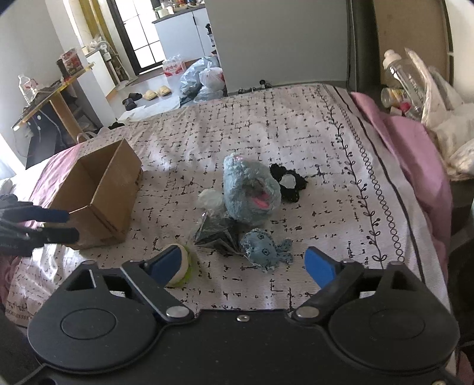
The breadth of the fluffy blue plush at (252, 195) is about 3.0 inches.
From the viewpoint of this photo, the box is 11.6 inches away.
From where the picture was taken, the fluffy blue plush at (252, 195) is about 11.8 inches away.
